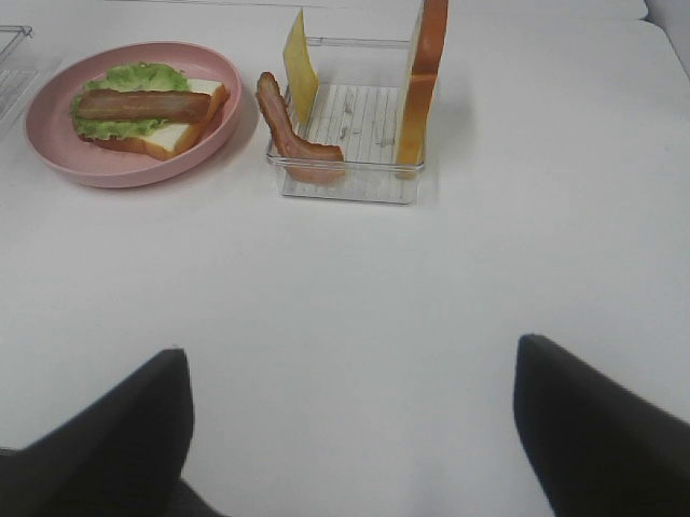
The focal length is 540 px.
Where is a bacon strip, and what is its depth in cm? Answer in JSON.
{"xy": [101, 105], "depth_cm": 51.8}
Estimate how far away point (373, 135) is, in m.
0.53
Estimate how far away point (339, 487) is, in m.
0.32
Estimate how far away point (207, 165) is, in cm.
50.5
